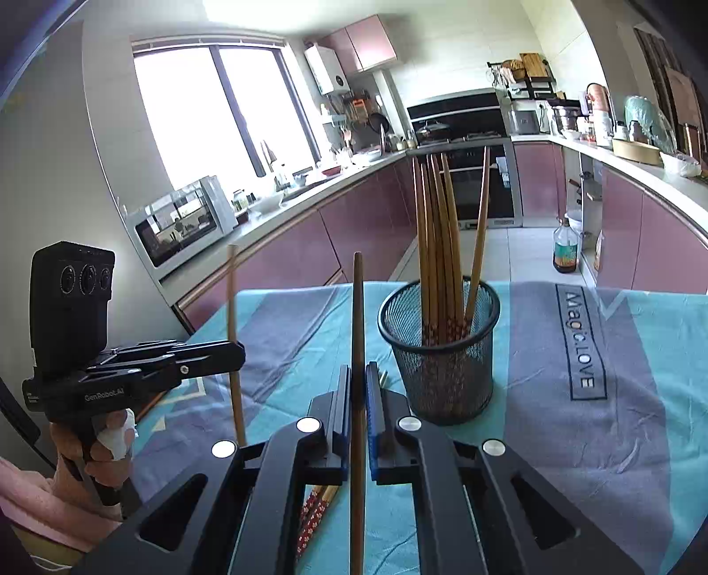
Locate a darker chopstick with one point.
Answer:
(358, 319)

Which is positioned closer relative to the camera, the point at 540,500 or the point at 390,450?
the point at 540,500

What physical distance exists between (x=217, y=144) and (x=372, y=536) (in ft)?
6.110

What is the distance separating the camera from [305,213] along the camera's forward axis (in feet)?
3.397

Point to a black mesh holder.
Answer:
(439, 354)

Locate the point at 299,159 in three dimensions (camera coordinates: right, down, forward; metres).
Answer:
(-0.469, -1.216, 1.983)

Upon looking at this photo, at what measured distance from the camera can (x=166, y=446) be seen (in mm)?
258

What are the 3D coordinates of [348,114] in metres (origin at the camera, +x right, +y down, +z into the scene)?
(-0.075, -1.821, 2.117)

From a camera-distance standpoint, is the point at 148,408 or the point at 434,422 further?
the point at 148,408

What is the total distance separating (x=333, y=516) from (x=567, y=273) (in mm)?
1751

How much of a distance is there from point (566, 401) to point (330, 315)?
1.026ft

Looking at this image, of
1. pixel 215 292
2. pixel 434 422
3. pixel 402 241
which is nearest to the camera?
pixel 434 422

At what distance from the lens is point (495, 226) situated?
201.3cm

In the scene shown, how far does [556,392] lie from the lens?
0.178m

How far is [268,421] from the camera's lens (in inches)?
10.28

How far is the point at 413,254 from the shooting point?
6.863 feet

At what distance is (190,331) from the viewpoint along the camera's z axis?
0.626 metres

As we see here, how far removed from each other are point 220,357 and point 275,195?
112.3cm

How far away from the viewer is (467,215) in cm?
208.7
